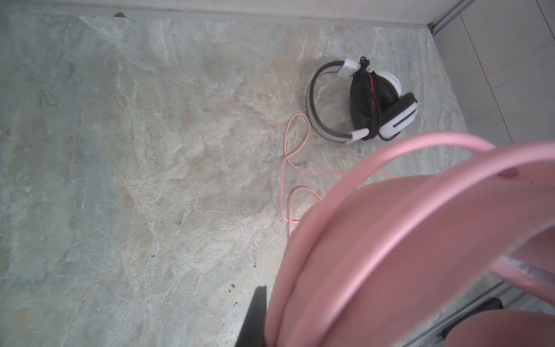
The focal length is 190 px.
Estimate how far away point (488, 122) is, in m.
0.585
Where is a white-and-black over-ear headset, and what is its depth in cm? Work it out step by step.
Position in the image: (382, 110)
Edge pixels: (306, 102), (414, 96)
Apparent size = sqrt((414 - 306)^2 + (102 - 96)^2) = 108 px
Physical size ≈ 21.4 cm
Distance = focal length * physical size / apparent size = 190 * 21.4 / 108 = 37.6 cm
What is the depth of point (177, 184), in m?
0.332
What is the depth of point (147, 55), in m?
0.359
